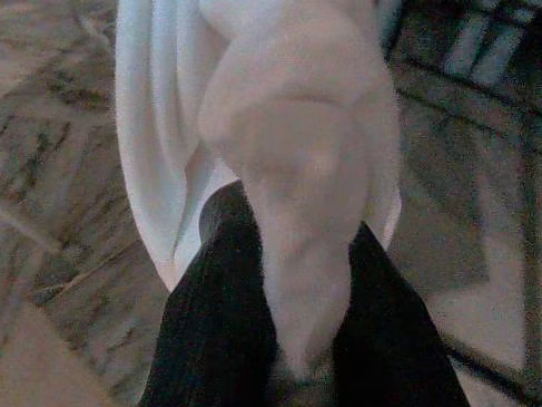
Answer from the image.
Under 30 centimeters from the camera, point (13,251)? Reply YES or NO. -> NO.
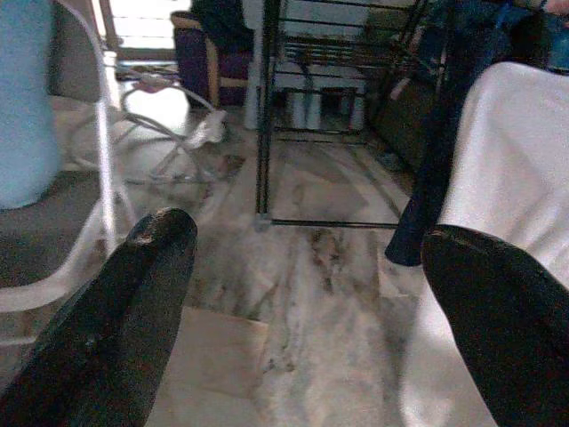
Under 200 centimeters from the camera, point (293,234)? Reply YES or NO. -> YES.
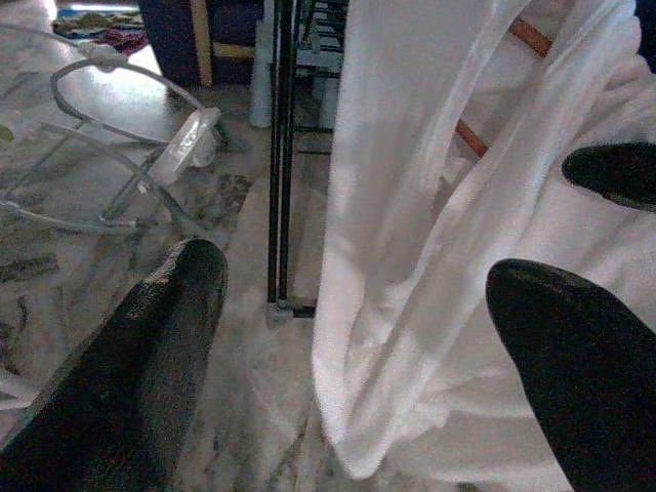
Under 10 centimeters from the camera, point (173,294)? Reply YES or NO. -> YES.
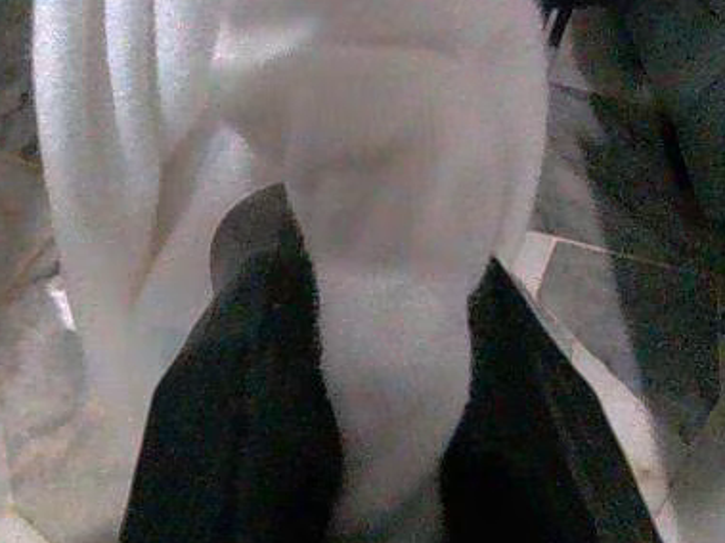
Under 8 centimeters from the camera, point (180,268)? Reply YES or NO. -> NO.
